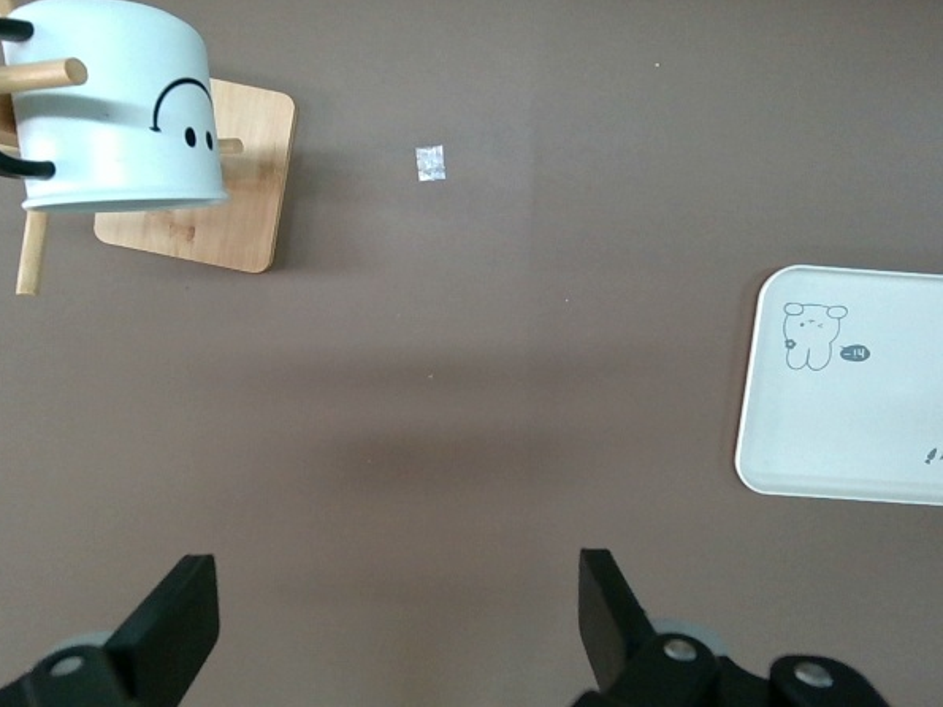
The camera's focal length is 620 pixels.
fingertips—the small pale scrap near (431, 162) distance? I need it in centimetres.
roughly 44.2 centimetres
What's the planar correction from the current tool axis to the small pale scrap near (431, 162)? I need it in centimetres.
right: 0.1 centimetres, up: 18.1 centimetres
